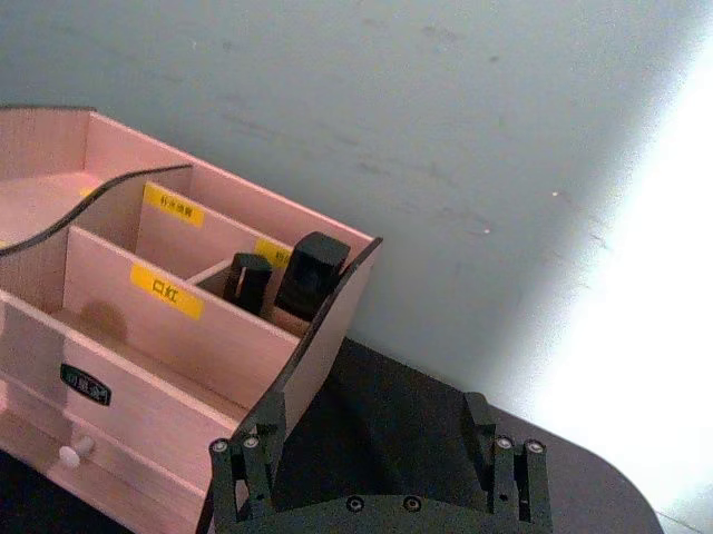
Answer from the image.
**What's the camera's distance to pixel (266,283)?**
Its depth is about 26.4 cm.

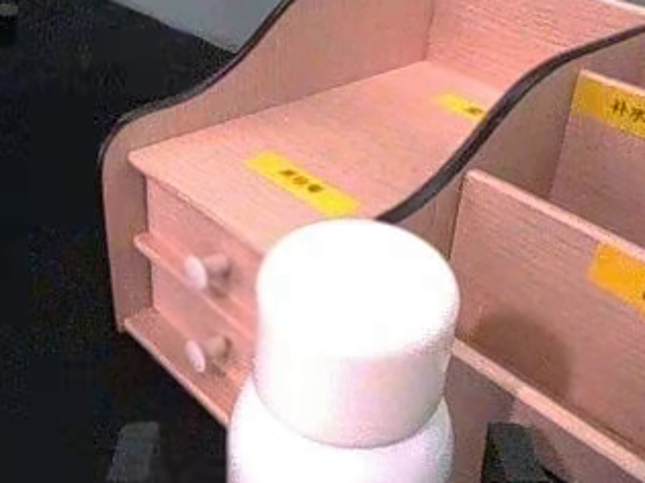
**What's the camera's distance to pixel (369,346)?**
Its depth is about 12.7 cm.

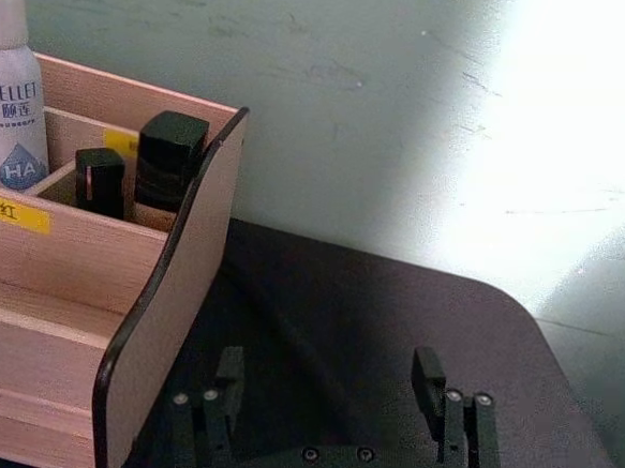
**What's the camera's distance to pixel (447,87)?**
Its depth is about 34.9 cm.

